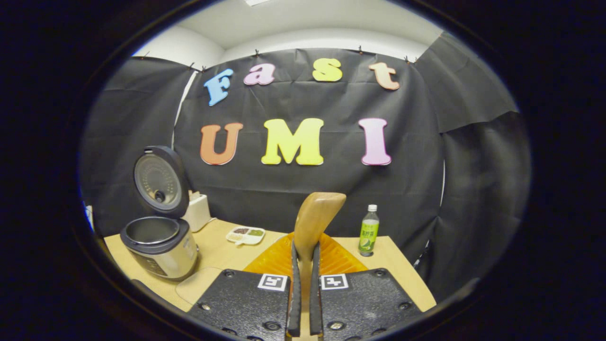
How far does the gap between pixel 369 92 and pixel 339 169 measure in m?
0.567

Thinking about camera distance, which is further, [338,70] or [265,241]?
[338,70]

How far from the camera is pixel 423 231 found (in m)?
0.628

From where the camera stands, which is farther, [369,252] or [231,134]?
[231,134]

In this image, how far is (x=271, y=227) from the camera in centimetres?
81.8

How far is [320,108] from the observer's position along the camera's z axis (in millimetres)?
793

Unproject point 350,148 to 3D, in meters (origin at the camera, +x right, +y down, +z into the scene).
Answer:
(0.252, -0.153, 0.762)

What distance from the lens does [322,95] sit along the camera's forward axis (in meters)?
0.780

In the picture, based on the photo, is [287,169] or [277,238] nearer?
[277,238]

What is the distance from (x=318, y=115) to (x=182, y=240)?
34.53 inches

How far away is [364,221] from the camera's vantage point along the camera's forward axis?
0.470 meters

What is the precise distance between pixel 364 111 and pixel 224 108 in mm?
872

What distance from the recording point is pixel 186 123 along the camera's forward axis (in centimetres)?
79.7

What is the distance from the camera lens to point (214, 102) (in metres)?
0.810

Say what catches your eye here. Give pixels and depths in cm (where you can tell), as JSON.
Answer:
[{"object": "spoon handle", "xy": [315, 219], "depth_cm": 9.8}, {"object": "white box", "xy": [198, 212], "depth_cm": 56.2}, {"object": "open cooker", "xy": [159, 246]}]

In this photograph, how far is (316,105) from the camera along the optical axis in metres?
0.793

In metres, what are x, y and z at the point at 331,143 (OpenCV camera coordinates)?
(0.152, -0.184, 0.789)

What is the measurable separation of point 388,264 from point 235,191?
84.4 cm
